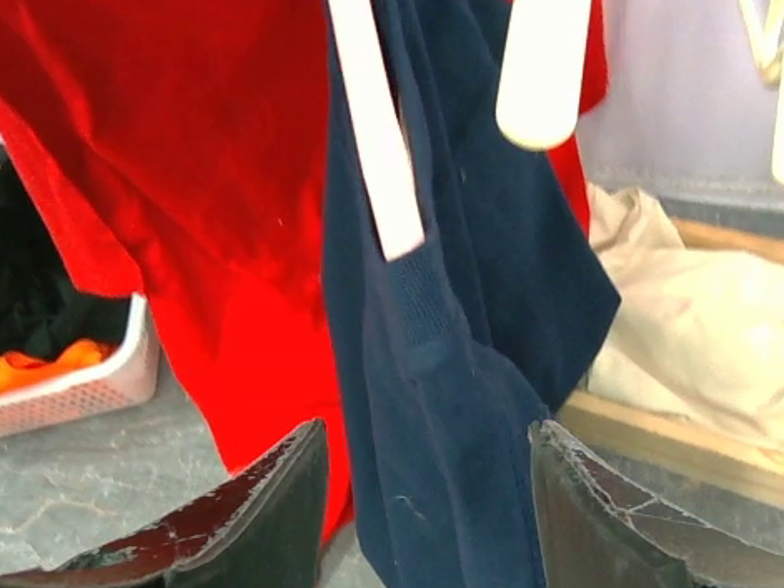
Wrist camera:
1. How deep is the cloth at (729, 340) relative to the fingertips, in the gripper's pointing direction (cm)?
Still 25.6 centimetres.
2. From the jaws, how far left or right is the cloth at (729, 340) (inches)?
Looks like 9.2 inches to the right.
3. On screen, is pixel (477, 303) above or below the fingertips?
Pixel (477, 303) appears above the fingertips in the photo.
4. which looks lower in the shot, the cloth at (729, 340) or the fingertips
In the shot, the fingertips appear lower than the cloth at (729, 340).
